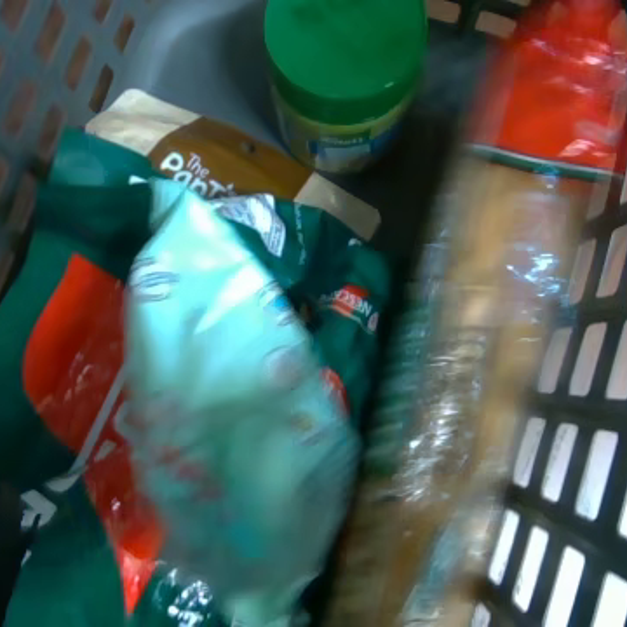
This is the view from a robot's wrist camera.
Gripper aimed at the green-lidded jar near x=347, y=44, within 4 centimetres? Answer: No
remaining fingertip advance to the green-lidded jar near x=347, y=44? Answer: Approx. 17.4 centimetres
